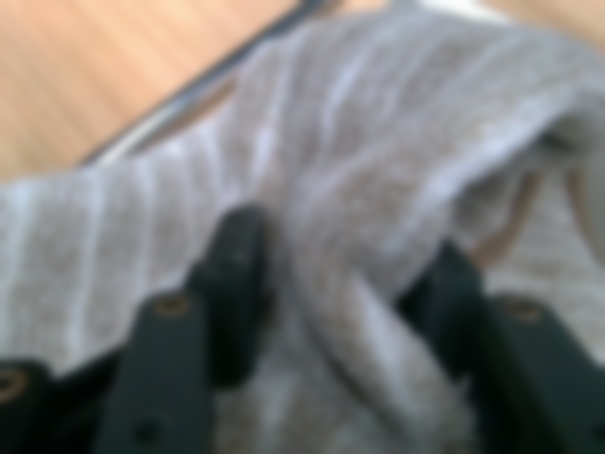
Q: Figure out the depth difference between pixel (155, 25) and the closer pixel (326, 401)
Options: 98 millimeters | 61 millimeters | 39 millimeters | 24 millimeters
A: 98 millimeters
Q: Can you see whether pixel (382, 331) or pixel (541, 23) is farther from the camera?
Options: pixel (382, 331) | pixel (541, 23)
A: pixel (541, 23)
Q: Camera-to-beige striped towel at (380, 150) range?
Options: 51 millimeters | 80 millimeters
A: 80 millimeters
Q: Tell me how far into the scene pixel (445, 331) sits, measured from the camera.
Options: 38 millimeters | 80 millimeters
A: 80 millimeters
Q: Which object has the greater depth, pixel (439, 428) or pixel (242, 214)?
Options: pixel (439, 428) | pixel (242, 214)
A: pixel (242, 214)
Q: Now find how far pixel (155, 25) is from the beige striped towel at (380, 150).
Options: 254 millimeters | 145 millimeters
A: 145 millimeters
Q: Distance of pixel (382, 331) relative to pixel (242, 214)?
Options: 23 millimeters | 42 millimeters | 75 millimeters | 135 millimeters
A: 42 millimeters
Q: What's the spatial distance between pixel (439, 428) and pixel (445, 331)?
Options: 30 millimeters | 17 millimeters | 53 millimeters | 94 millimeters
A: 17 millimeters
